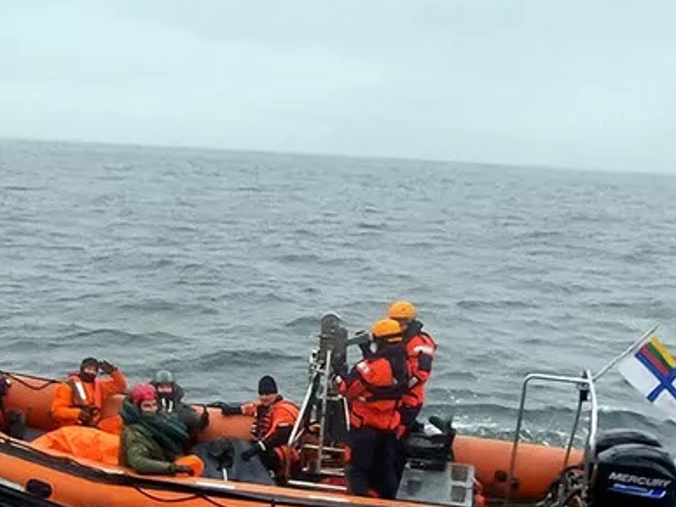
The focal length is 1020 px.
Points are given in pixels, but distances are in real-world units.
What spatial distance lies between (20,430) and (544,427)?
7148 mm

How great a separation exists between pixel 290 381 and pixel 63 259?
15284mm

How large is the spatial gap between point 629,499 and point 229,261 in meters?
21.7

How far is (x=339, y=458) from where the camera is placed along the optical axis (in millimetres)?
10520

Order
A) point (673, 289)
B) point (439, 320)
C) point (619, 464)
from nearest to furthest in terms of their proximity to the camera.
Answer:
point (619, 464) < point (439, 320) < point (673, 289)

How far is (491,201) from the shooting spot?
2871 inches

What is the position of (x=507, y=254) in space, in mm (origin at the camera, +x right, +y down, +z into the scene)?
(6037, 117, 36797)

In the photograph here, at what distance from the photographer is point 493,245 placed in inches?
1567

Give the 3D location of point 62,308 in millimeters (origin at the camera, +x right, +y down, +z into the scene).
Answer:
(-5810, 1196, 21247)

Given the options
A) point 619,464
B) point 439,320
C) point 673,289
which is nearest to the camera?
point 619,464

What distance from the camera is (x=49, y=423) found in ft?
38.7

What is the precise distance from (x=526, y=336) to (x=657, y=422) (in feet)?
19.2

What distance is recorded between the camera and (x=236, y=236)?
37745 millimetres

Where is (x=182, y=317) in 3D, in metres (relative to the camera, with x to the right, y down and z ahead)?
(-3.17, 1.33, 20.57)

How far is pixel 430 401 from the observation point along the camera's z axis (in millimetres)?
15132

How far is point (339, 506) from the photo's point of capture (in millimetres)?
9117

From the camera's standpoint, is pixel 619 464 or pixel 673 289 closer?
pixel 619 464

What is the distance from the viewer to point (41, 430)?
11.8m

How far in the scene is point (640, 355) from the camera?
9462 mm

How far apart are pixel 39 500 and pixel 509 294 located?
18352 millimetres

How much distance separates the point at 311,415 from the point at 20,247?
898 inches
